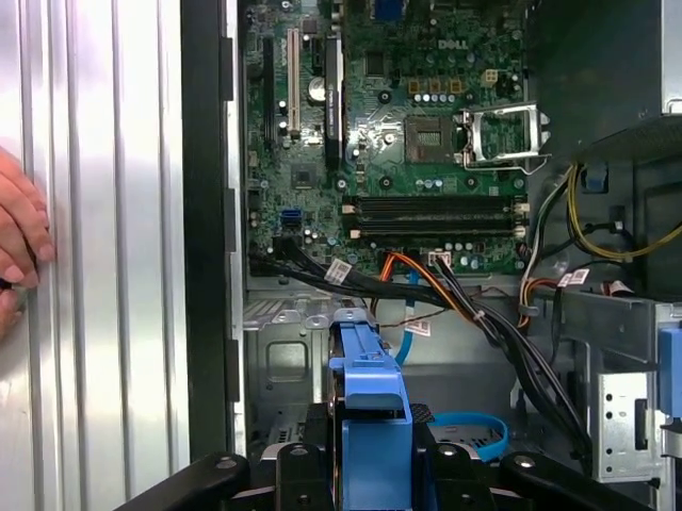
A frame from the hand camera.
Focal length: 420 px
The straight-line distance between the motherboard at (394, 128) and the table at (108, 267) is 11 inches.
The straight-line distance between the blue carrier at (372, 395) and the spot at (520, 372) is 8 inches.
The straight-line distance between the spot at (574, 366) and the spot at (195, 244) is 14 inches.
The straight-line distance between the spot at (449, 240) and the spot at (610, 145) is 5 inches.
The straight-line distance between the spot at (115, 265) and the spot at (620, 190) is 19 inches.
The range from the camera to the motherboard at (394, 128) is 15 inches.
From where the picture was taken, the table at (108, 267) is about 15 inches away.
